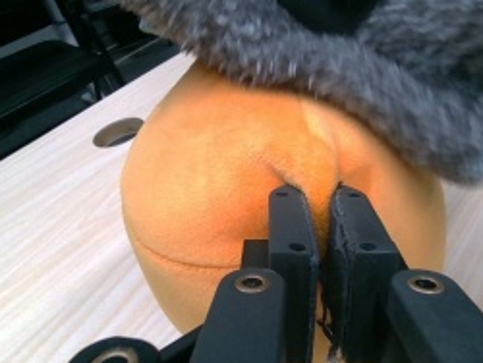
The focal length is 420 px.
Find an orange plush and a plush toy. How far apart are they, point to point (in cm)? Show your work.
Orange plush: at (234, 139), depth ≈ 10.4 cm
Plush toy: at (369, 99), depth ≈ 12.3 cm
Gap across the image ≈ 4.0 cm
Depth gap = 12.3 - 10.4 = 1.9 cm
Total distance = √(gap across the image² + depth gap²) = √(4.0² + 1.9²) = 4.4 cm
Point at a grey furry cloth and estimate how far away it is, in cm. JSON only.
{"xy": [439, 74], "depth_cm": 12.2}
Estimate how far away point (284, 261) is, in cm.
7.7
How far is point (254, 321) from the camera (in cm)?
6.2
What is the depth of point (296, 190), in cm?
9.9
